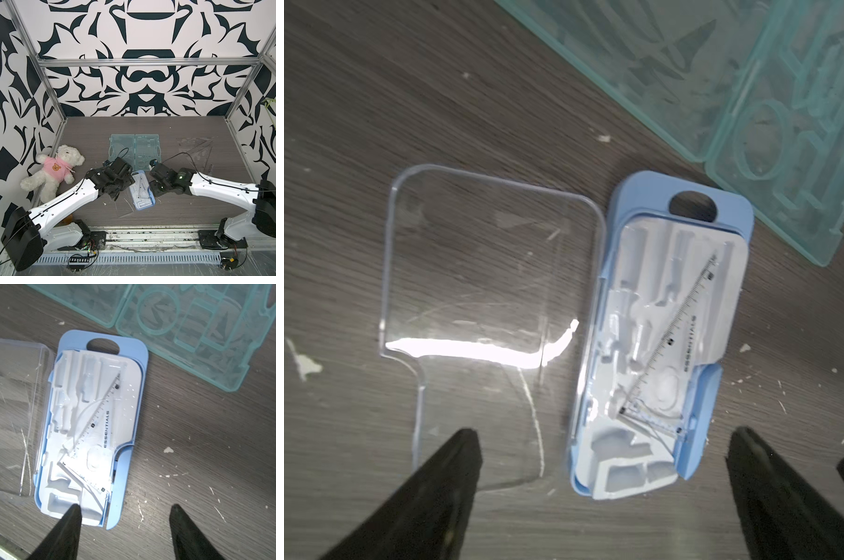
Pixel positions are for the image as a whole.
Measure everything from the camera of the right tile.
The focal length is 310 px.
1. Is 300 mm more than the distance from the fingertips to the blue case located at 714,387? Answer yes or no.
Yes
